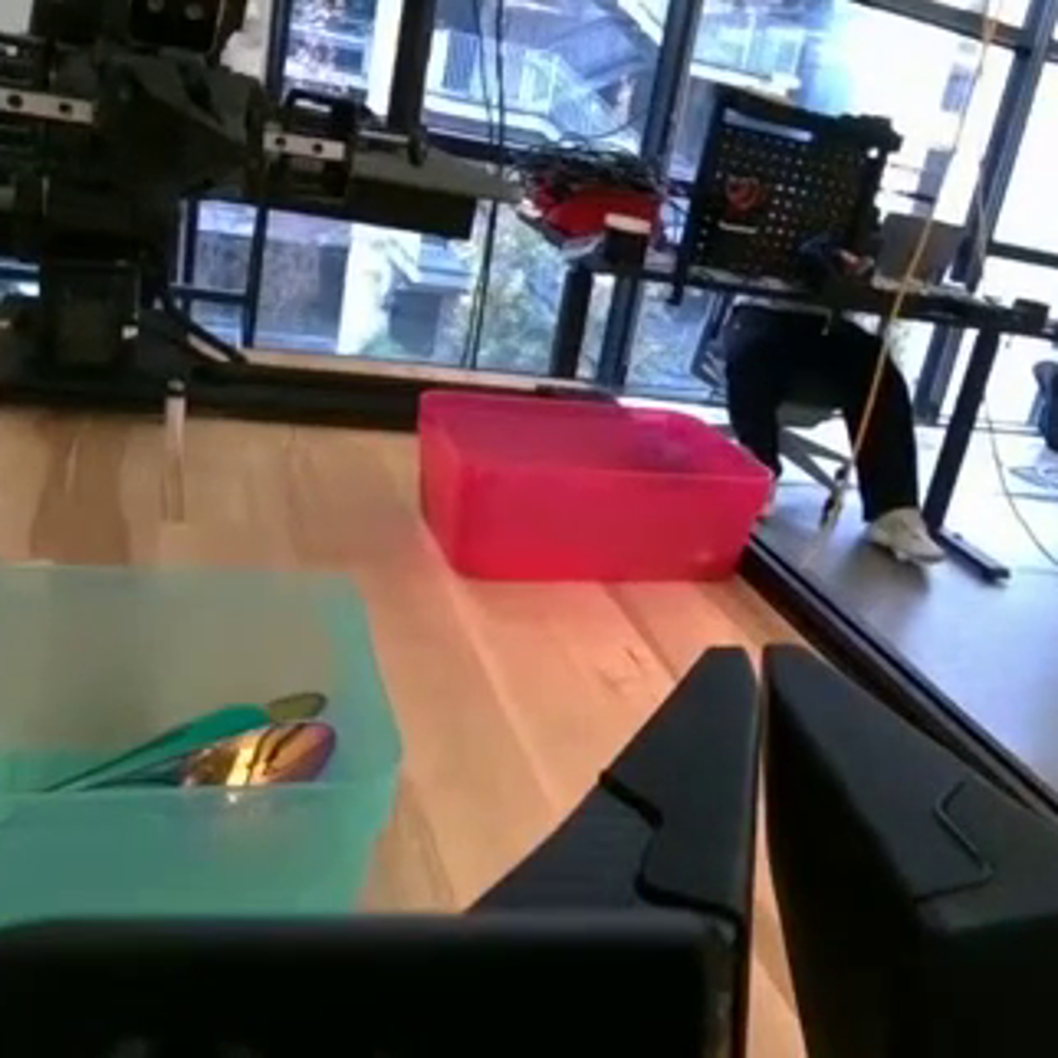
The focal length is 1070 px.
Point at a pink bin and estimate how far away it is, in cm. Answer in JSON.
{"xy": [576, 491], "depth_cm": 55.9}
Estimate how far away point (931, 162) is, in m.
4.061
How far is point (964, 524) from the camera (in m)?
3.673
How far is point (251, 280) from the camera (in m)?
3.404
